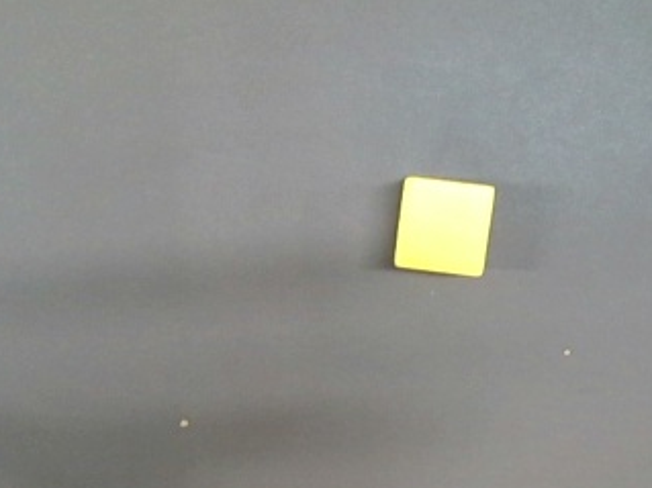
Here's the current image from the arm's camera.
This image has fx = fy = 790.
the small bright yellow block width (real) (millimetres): 49
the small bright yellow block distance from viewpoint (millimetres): 428
